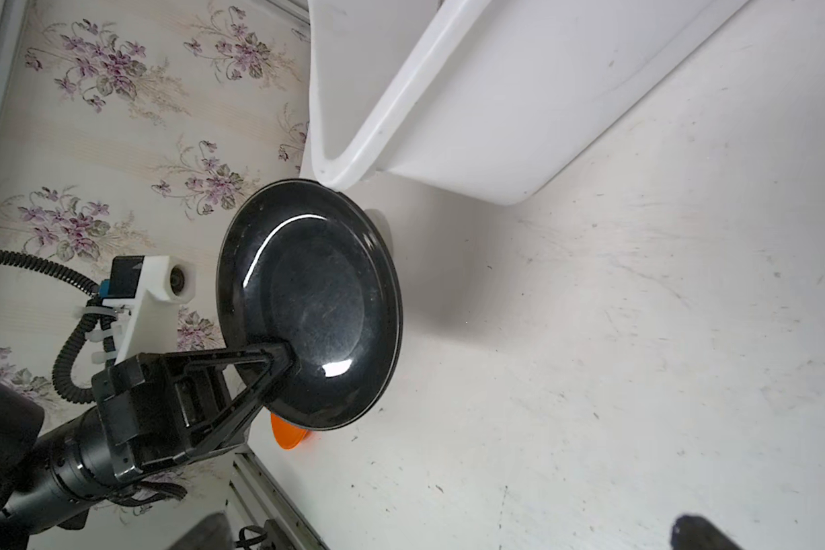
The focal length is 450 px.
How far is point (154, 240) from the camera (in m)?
0.700
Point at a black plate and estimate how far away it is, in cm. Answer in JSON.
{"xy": [311, 299], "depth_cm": 31.1}
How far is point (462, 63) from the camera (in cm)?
20.2
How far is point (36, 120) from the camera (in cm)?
61.3
